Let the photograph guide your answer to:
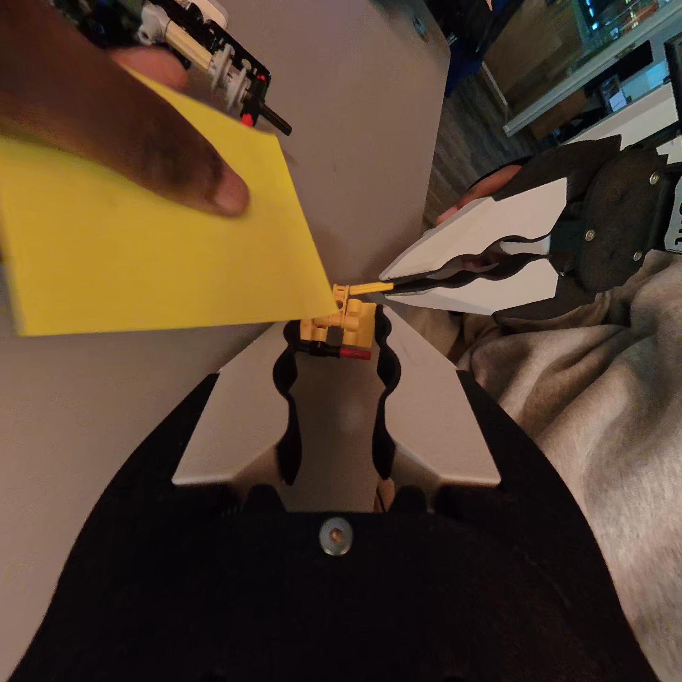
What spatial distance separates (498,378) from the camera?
9.30 inches

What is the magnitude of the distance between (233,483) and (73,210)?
69mm

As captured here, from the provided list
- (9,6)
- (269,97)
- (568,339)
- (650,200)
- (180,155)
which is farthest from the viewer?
(568,339)

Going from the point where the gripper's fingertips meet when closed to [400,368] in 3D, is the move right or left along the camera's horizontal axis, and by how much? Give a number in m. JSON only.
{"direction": "right", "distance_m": 0.020}

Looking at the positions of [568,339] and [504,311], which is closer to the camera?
[504,311]

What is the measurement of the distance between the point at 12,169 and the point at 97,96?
0.077 ft

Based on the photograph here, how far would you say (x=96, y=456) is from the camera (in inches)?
4.00

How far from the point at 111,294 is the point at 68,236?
0.55 inches

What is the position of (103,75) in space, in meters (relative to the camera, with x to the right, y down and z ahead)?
(-0.043, -0.048, 0.052)

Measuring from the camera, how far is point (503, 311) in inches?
6.36

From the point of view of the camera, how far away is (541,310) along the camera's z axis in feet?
0.547

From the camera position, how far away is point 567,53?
310.1 cm

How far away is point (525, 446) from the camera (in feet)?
0.231

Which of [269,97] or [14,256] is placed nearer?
[14,256]

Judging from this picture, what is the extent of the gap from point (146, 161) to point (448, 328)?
280mm

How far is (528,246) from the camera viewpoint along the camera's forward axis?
17.6 cm

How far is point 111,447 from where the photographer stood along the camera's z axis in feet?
0.344

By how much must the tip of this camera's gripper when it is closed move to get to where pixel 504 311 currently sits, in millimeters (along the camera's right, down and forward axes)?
(92, -2, 9)

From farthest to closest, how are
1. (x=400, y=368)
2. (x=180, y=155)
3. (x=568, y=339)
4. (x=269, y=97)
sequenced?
(x=568, y=339) > (x=269, y=97) > (x=400, y=368) > (x=180, y=155)

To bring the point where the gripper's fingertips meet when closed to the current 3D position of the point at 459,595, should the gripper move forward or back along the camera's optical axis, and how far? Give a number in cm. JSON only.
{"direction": "back", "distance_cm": 10.9}

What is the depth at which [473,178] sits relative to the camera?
2.265 meters

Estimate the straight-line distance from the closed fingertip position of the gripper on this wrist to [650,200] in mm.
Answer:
178

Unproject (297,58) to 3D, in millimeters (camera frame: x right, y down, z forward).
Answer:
(-32, -211, 213)

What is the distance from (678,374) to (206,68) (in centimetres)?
30.0

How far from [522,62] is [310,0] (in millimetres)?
4555

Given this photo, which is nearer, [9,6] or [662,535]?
[9,6]

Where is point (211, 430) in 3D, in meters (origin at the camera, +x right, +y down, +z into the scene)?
(-0.033, 0.023, 0.074)
